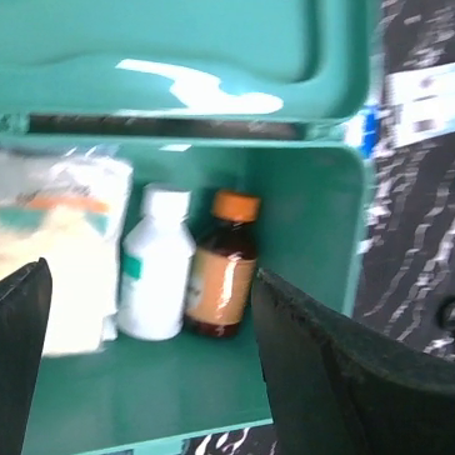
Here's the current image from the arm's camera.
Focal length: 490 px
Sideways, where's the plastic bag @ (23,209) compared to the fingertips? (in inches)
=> left 3 in
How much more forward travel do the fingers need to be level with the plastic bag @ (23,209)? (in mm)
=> ~84 mm
